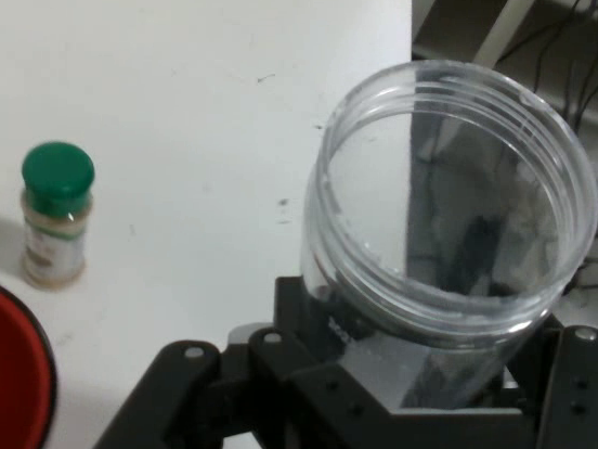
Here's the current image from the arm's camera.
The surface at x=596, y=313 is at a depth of 135.1 centimetres.
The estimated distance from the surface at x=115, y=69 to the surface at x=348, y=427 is 49.9 centimetres.
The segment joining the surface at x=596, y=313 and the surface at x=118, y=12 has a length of 114.1 centimetres.
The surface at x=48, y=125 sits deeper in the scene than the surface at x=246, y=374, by 35.2 centimetres.
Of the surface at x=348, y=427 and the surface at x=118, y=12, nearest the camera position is the surface at x=348, y=427.
